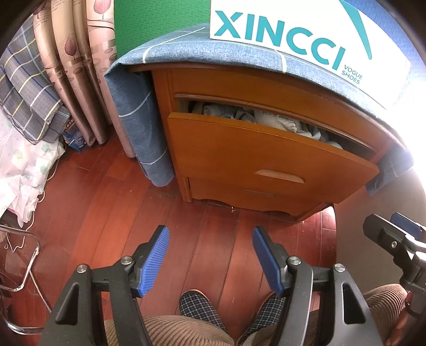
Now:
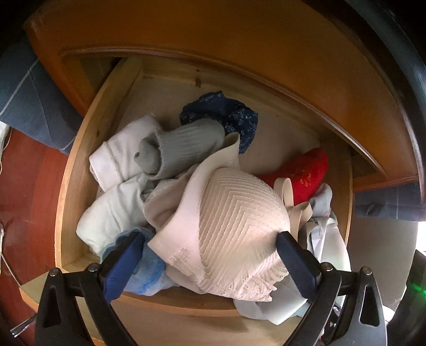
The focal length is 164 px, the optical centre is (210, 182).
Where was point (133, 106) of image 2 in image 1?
[188, 107]
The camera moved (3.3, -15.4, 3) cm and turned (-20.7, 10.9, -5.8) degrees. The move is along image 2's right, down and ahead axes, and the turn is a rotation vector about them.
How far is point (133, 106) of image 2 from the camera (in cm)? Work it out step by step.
Match in image 1: (188, 107)
Lens distortion: too large to triangulate
Depth: about 19.5 cm
